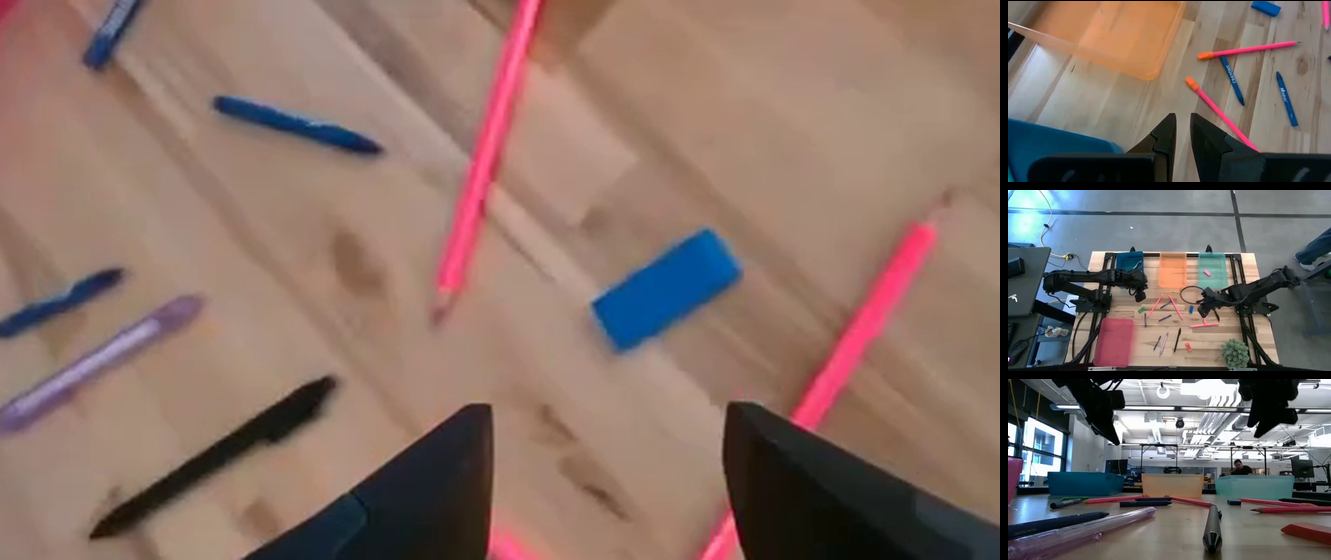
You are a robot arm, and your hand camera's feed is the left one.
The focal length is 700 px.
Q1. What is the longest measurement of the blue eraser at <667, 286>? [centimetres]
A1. 5.2 cm

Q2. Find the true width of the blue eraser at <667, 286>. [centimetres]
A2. 2.2 cm

